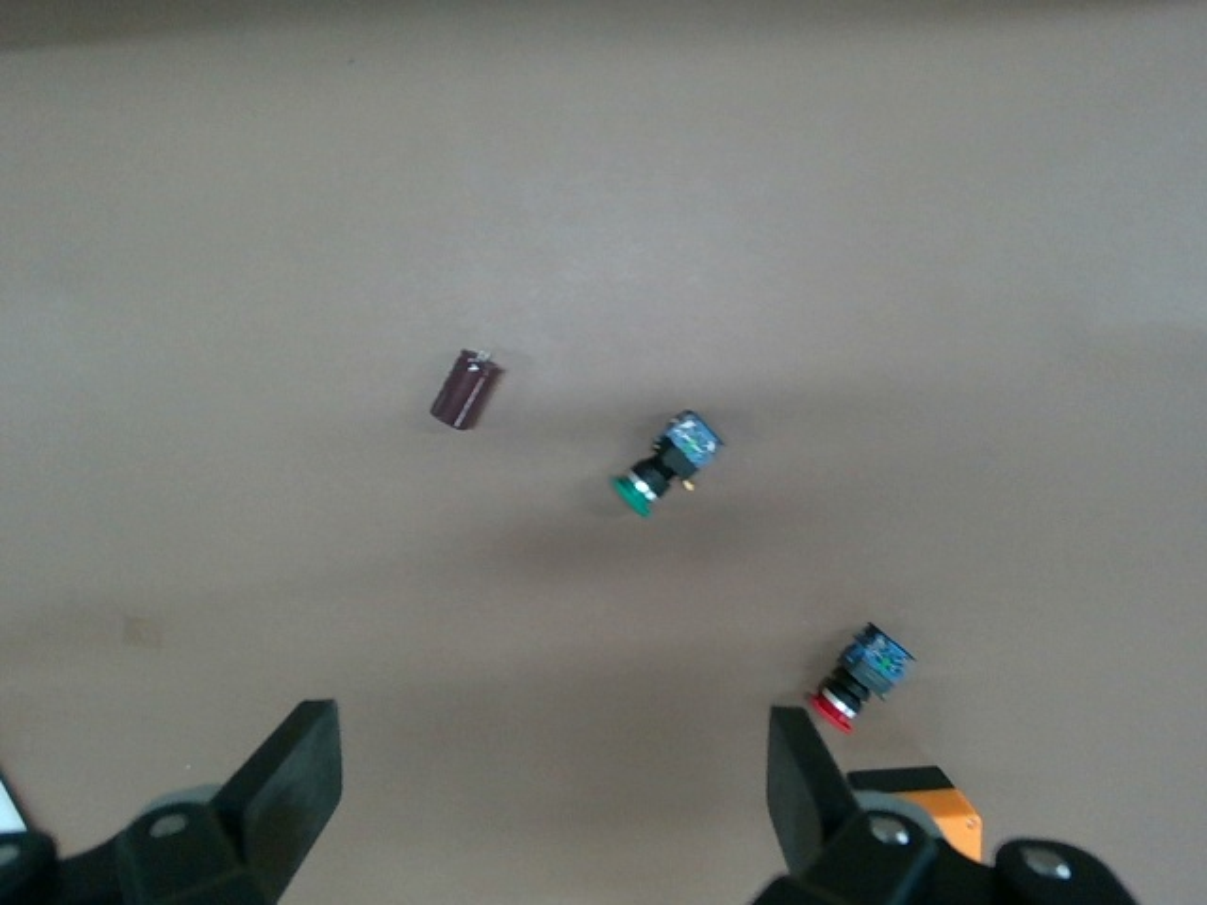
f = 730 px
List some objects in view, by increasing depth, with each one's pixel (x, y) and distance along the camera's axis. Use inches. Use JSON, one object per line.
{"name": "dark brown cylinder", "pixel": [459, 404], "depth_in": 20.1}
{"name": "orange and black block", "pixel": [926, 787], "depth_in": 22.0}

